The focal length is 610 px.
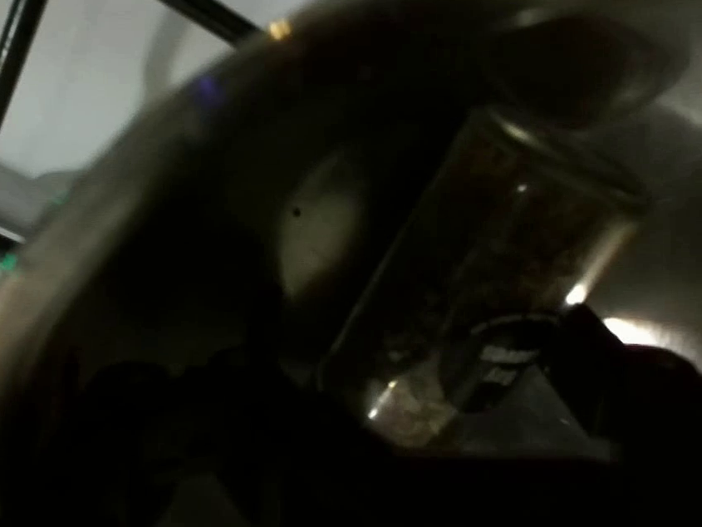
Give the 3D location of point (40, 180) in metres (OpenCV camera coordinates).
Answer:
(-0.113, -0.030, 0.211)

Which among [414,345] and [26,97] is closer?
[414,345]

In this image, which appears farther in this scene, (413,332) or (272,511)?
(413,332)

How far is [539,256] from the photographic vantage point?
14.3 centimetres

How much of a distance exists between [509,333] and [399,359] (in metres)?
0.027

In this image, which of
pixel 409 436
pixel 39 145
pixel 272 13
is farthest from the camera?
pixel 39 145

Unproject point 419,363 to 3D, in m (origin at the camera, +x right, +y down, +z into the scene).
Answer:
(0.017, 0.025, 0.155)

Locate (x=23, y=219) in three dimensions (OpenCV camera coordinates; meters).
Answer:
(-0.117, -0.016, 0.209)

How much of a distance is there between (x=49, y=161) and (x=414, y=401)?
15.1 cm

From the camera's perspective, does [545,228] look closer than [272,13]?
Yes

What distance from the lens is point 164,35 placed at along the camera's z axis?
7.28 inches

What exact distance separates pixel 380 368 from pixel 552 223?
55 mm

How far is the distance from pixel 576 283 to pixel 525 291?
1.2 cm

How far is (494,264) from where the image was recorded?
0.145m

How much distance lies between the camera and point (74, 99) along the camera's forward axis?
0.195 meters

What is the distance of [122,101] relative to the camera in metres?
0.197

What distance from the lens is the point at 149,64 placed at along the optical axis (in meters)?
0.191

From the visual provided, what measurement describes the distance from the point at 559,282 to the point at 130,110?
0.476 feet

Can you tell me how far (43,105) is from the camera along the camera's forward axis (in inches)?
7.70

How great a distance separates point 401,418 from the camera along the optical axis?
6.24 inches

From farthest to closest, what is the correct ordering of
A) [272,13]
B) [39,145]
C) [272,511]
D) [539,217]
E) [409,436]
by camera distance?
1. [39,145]
2. [272,13]
3. [409,436]
4. [539,217]
5. [272,511]

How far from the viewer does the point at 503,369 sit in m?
0.153

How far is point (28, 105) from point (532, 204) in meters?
0.163
